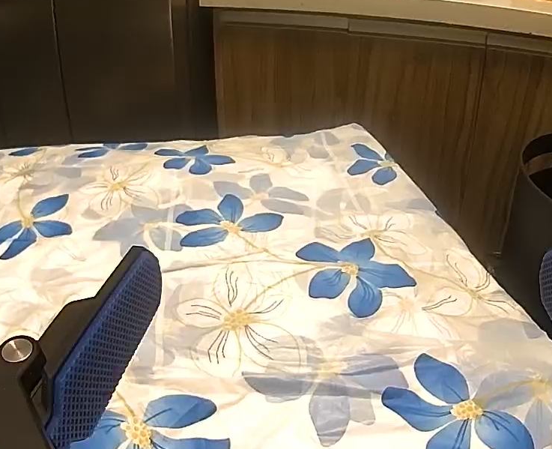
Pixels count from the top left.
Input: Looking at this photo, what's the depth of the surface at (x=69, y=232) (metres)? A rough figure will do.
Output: 0.43 metres
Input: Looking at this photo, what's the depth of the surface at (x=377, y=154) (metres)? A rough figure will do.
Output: 0.60 metres
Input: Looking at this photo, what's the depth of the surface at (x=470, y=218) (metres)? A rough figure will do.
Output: 1.06 metres
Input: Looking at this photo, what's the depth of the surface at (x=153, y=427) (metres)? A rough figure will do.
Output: 0.27 metres
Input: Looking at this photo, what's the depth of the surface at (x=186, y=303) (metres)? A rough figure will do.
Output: 0.36 metres
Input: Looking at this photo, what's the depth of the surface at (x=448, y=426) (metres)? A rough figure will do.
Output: 0.26 metres
